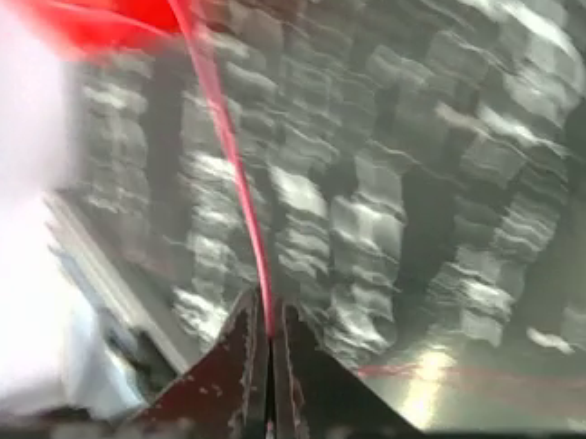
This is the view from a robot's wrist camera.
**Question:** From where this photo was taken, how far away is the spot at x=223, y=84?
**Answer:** Approx. 411 mm

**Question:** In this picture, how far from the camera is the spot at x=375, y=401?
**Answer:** Approx. 88 mm

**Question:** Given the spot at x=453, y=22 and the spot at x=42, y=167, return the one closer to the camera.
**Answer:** The spot at x=453, y=22

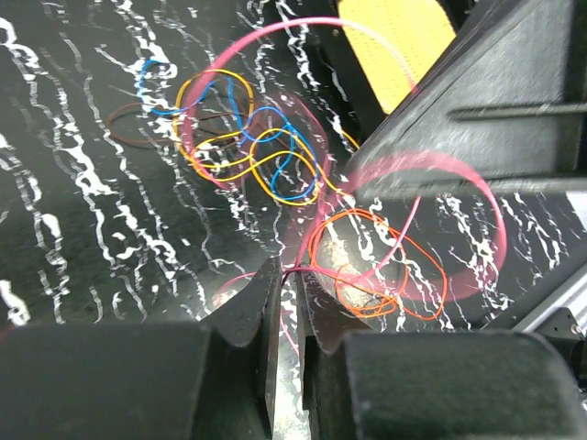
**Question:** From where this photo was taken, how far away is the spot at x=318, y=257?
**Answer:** Approx. 454 mm

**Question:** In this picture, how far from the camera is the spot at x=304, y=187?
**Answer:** Approx. 469 mm

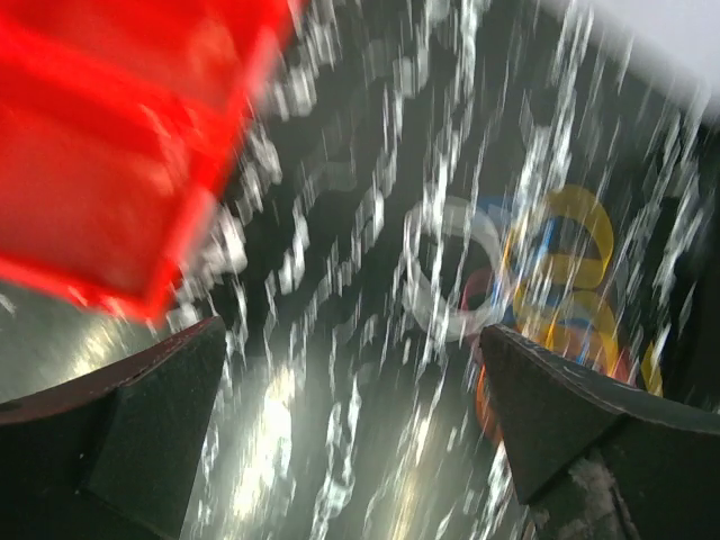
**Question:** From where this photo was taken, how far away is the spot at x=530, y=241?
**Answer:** Approx. 439 mm

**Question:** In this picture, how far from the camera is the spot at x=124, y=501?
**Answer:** Approx. 85 mm

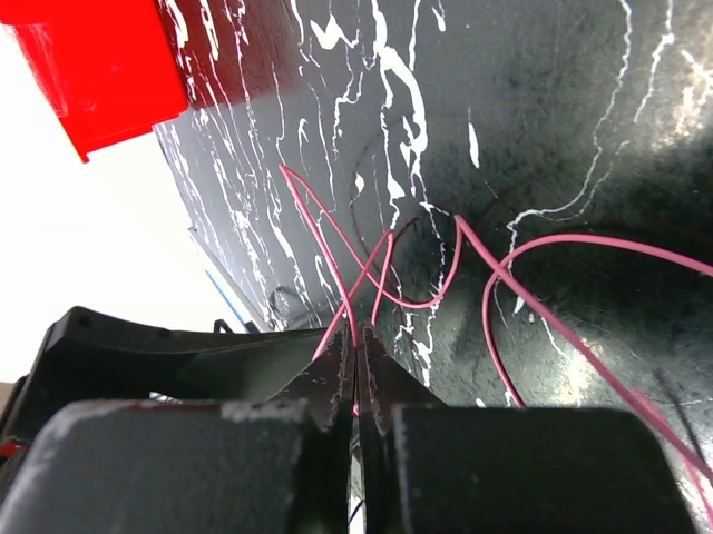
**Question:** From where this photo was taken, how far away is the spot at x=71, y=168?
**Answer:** Approx. 518 mm

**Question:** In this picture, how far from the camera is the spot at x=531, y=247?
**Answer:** Approx. 101 mm

